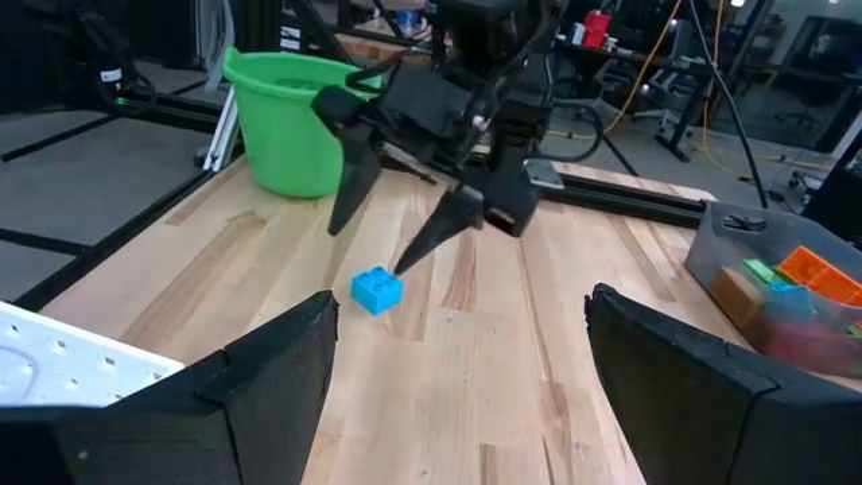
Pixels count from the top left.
side-to-side offset of the blue brick @ [375, 287] from fingertips
I need it in cm. Tell me briefly.
Answer: That's 5.5 cm left.
how much further does the gripper need to advance to be level with the blue brick @ [375, 287]
I need it in cm. Tell me briefly.
Answer: Approx. 23.1 cm.
